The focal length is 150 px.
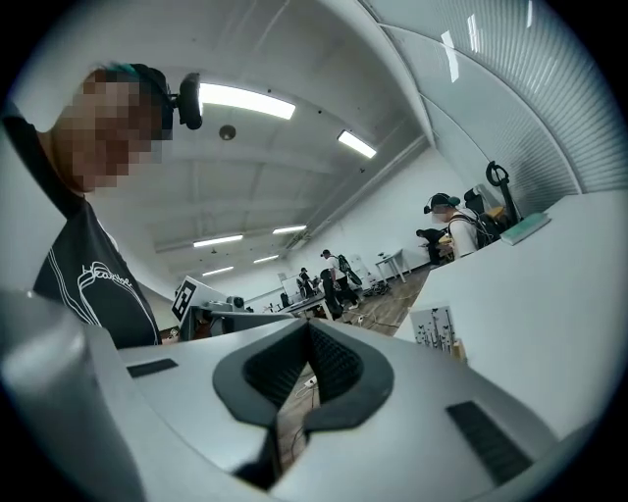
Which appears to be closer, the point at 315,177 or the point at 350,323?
the point at 350,323

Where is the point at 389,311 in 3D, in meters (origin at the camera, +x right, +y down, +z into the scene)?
(1.435, 1.173, 2.435)

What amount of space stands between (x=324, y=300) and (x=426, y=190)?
3.828 meters

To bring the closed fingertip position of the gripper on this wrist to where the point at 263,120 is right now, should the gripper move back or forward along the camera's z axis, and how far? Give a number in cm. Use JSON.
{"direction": "forward", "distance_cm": 201.2}

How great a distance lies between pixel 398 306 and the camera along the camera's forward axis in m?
2.411

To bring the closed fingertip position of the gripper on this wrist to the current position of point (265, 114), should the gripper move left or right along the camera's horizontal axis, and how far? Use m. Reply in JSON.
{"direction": "left", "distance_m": 0.810}

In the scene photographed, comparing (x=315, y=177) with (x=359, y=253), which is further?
(x=359, y=253)

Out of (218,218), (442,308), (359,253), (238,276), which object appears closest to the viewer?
(442,308)

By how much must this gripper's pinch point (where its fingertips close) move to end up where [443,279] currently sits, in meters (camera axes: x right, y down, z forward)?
(0.690, 0.113, 0.505)

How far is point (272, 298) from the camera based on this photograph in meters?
6.406

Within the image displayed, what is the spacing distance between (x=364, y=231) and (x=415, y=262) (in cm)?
190.7

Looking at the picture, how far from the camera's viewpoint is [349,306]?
12.326ft

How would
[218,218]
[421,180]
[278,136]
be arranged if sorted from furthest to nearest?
[218,218] > [421,180] > [278,136]

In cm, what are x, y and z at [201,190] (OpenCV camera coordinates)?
(-259.0, -135.6, 289.1)

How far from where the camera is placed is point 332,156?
363.1 centimetres

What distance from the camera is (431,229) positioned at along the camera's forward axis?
304.8cm

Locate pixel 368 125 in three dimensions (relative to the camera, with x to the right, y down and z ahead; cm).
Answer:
(139.6, -300.2, 288.7)

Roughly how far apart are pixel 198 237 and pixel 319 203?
444.8 centimetres

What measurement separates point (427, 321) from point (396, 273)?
4687 mm

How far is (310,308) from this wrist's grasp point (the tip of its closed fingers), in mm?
2934

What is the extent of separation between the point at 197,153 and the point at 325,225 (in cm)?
478.1

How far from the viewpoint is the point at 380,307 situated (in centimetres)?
284.3

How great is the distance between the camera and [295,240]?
6.713 meters

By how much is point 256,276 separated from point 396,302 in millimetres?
5735

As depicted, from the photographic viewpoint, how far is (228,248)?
5.509m

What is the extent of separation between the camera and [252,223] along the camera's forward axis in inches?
194.36

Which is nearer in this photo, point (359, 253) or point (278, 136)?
point (278, 136)
